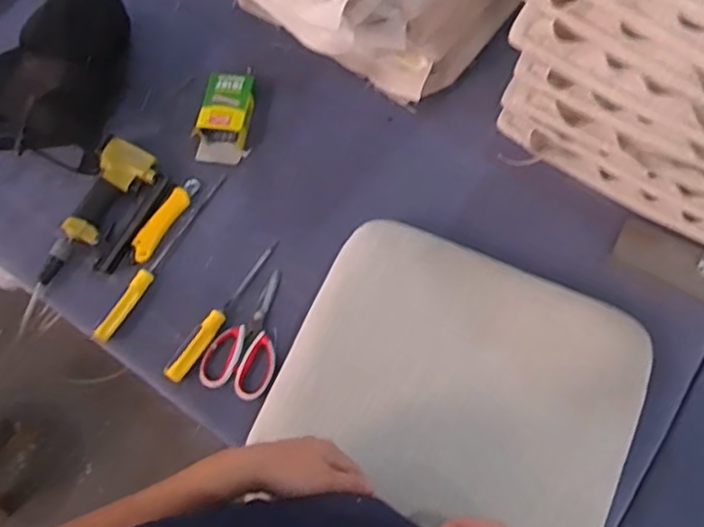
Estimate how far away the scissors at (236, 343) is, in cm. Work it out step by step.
Edges: (280, 277), (198, 372)
True span across the line of sight ~ 18.5 cm
Apparent span = sqrt((280 - 198)**2 + (372 - 277)**2) = 125 px
Focal length ~ 640 px
Distance = focal length * true span / apparent span = 640 * 18.5 / 125 = 94.7 cm
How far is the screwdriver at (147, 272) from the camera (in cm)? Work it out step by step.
Edges: (221, 177), (99, 343)
True span across the line of sight ~ 31.6 cm
Apparent span = sqrt((221 - 99)**2 + (343 - 177)**2) = 206 px
Distance = focal length * true span / apparent span = 640 * 31.6 / 206 = 98.2 cm
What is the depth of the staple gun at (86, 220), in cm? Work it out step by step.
Edges: (122, 138), (44, 286)
True span across the line of sight ~ 26.1 cm
Apparent span = sqrt((122 - 44)**2 + (286 - 138)**2) = 167 px
Distance = focal length * true span / apparent span = 640 * 26.1 / 167 = 100.0 cm
